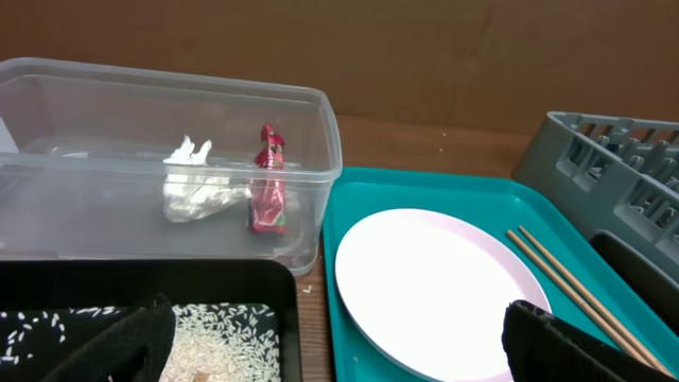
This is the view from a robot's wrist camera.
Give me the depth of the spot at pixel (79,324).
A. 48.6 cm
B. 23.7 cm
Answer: B
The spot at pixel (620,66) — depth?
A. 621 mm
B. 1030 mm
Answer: A
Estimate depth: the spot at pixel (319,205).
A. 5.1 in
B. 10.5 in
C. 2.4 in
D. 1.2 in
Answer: B
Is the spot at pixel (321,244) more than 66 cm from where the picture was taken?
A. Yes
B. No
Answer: B
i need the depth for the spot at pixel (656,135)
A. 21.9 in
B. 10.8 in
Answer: A
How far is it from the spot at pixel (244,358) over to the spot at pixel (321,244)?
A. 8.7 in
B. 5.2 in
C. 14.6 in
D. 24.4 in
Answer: B
